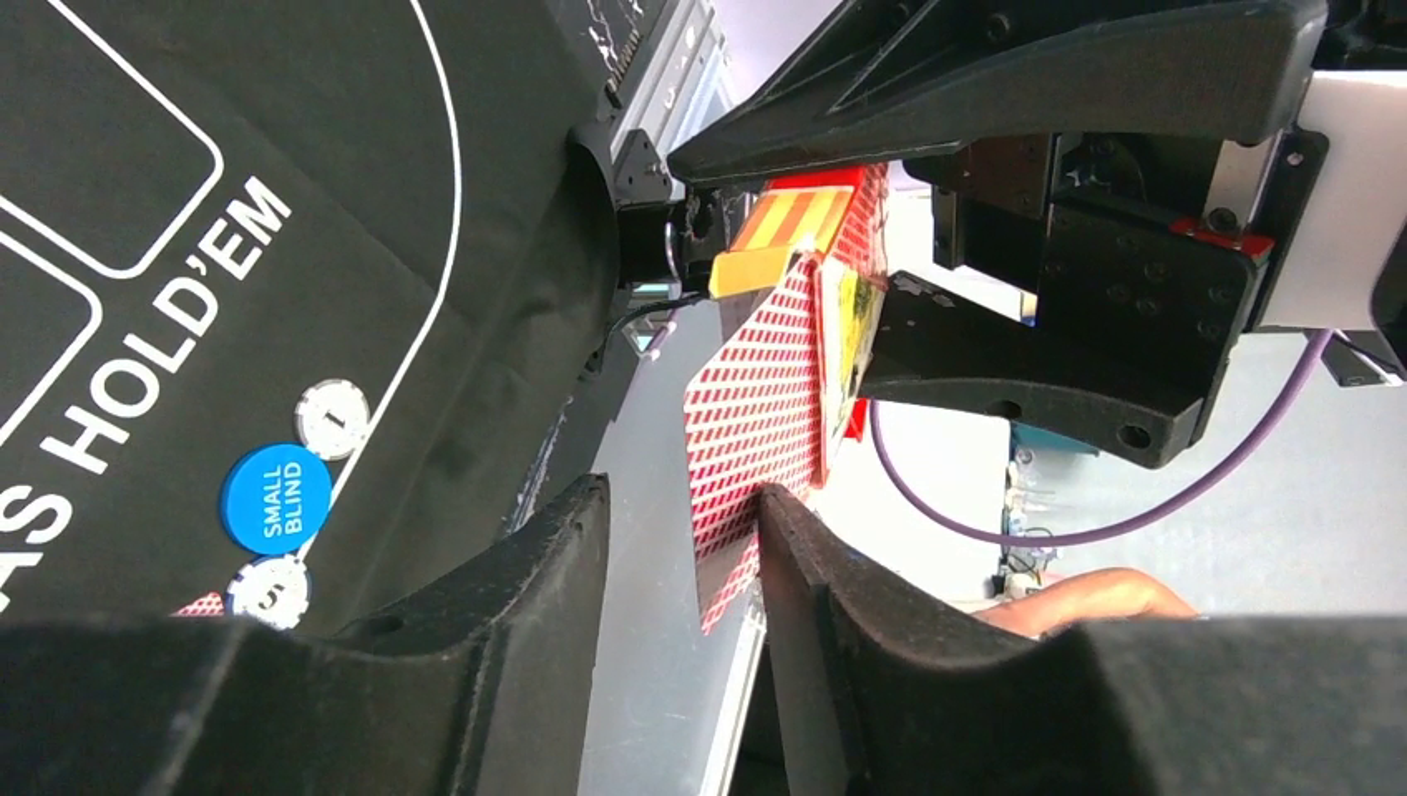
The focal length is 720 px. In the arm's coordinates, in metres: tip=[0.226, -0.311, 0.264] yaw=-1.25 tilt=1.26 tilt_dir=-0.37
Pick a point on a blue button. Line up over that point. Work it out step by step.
Blue button: at (276, 498)
Going straight down, the gripper lands at: (78, 434)
Offset right in the image ~ 0.072 m
Offset up in the image ~ -0.035 m
Image right, in the arm's axes = (cos(yaw), sin(yaw)) = (cos(-1.25), sin(-1.25)) = (0.315, -0.949)
Image up, in the arm's axes = (-sin(yaw), cos(yaw)) = (0.949, 0.315)
Move = offset right * image right + offset up * image up = 0.072 * (0.315, -0.949) + (-0.035) * (0.949, 0.315) = (-0.011, -0.079) m
New position = tip + move = (0.226, -0.311) + (-0.011, -0.079) = (0.215, -0.390) m
Length of the move = sqrt((-0.011)**2 + (-0.079)**2) = 0.080 m
Lined up already (within 0.02 m)? 0.080 >= 0.02, so no
